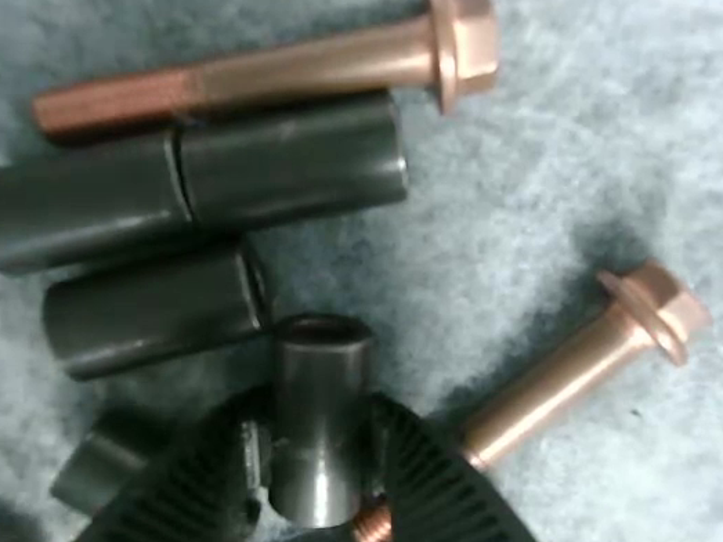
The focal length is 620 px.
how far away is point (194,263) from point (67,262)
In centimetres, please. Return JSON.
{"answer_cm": 2.0}
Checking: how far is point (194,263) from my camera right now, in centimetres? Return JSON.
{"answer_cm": 9.8}
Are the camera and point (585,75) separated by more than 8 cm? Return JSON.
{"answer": true}
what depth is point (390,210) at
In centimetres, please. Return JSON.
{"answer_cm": 10.8}
